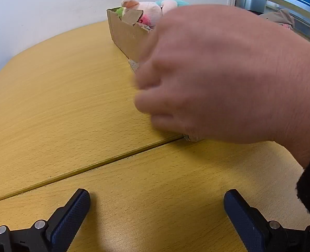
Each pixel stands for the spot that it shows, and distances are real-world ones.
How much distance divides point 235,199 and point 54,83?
0.287 meters

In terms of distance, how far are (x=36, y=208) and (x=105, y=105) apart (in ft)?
0.430

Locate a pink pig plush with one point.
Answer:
[146,13]

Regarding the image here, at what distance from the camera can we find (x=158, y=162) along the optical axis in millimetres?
129

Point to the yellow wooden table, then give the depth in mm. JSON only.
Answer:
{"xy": [55, 110], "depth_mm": 176}

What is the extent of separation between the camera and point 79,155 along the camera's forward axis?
0.133 meters

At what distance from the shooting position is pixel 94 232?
0.294 feet

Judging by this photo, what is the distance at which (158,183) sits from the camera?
11.7 cm

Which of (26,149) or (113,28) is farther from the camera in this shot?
(113,28)

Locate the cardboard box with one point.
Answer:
[124,36]

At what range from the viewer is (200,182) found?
0.116 metres

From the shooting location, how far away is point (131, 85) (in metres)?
0.204

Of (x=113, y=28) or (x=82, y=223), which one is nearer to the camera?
(x=82, y=223)

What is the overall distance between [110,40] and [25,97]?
0.246m

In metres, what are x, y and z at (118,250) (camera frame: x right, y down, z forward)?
(-0.025, 0.083, 0.082)

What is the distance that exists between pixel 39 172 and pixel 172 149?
0.424 ft

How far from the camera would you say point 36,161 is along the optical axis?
0.416 ft

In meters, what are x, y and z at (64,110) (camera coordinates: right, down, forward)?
(-0.112, -0.021, 0.174)

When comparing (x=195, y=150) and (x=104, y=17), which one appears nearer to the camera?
(x=195, y=150)

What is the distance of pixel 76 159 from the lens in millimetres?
130
